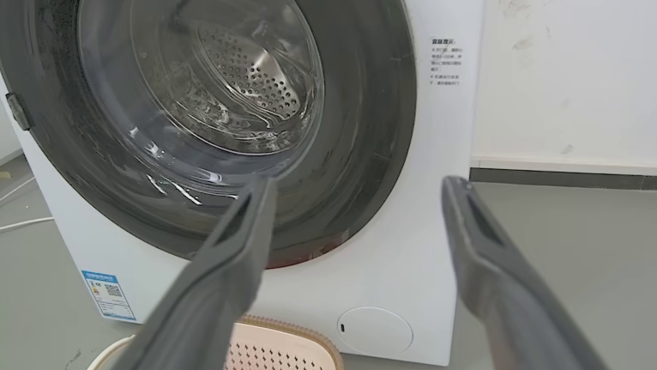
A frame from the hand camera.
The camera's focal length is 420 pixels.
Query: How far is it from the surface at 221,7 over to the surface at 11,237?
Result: Estimated: 98 centimeters.
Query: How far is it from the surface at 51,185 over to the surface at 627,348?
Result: Estimated: 93 centimeters.
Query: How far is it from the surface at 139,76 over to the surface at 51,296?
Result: Estimated: 61 centimeters.
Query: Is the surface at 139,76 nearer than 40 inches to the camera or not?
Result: Yes.
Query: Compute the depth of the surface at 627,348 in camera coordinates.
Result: Approximately 67 centimeters.
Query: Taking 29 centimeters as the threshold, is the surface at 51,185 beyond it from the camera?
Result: Yes.
